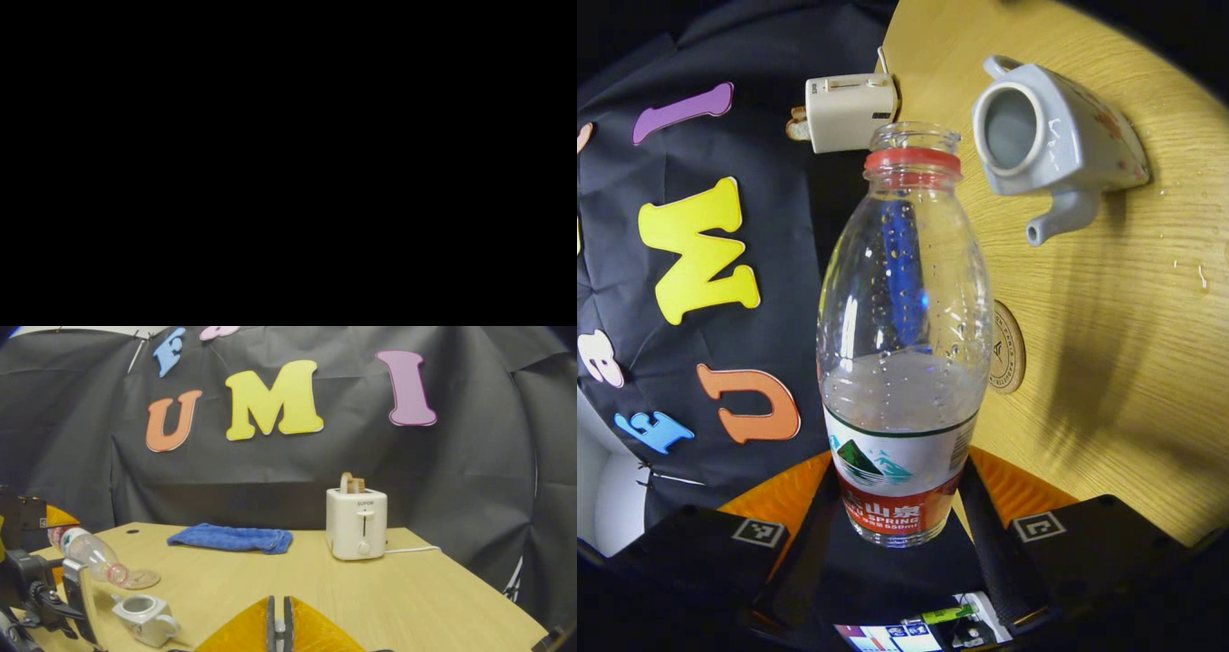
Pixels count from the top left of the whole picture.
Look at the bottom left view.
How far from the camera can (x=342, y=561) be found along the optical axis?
1.566 ft

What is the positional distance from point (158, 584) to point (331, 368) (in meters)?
0.852

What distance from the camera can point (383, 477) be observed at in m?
0.651

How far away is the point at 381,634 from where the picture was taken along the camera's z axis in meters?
0.208

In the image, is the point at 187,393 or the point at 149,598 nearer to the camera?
the point at 149,598

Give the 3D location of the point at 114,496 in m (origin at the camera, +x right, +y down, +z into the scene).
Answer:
(-0.921, 0.032, 0.937)

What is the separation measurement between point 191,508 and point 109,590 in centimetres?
57.2

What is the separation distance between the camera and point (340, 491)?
0.595m

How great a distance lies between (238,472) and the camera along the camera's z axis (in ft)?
2.563

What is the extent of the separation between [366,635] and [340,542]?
280 millimetres

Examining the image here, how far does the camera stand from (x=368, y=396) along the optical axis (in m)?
0.621

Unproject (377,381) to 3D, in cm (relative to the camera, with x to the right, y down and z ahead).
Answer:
(28.4, -38.9, 59.9)

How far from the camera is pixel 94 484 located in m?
0.837

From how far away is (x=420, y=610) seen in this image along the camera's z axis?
242mm

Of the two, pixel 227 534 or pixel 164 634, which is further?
pixel 227 534

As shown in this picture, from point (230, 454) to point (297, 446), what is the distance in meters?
0.249

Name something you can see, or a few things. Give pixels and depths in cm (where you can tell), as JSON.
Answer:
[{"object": "bottle", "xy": [90, 554]}, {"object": "teapot", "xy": [142, 610]}, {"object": "blue towel", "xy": [231, 537], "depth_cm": 63.4}, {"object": "white toaster", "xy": [357, 523], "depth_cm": 46.1}, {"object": "coaster", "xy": [141, 579], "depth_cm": 34.9}]

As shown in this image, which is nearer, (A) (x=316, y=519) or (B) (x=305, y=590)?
(B) (x=305, y=590)
